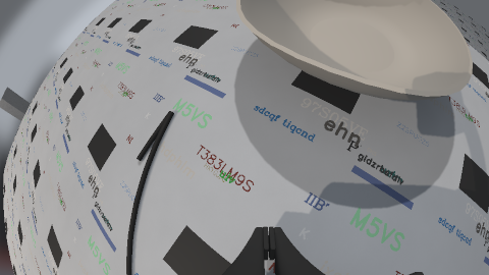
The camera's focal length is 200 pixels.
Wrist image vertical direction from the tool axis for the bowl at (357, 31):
Up
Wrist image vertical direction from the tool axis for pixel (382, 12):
Up
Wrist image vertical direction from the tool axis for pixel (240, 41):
Up
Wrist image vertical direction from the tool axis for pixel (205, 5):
Up
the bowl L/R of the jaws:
Right
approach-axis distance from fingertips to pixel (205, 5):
19 centimeters
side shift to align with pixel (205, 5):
Left 8 centimeters
